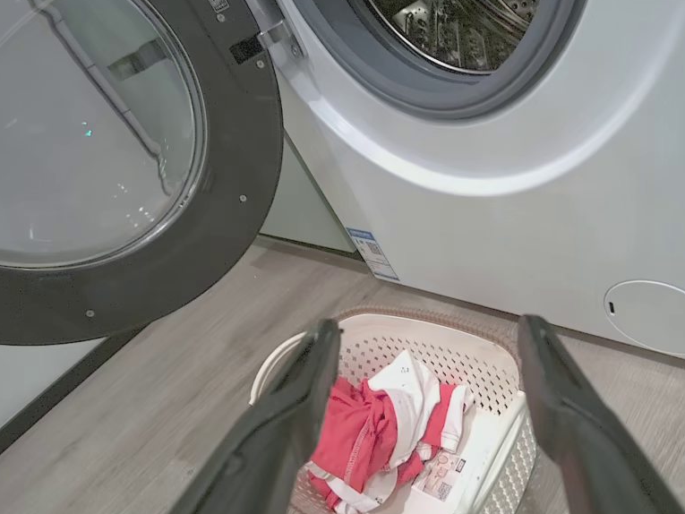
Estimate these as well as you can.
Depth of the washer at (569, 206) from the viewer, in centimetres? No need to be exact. 38
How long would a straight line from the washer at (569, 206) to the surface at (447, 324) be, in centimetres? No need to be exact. 18
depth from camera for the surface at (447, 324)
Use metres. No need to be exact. 0.46
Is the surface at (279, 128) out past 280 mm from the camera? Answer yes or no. yes
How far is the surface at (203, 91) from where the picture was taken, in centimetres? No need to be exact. 48
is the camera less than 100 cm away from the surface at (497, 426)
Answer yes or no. yes
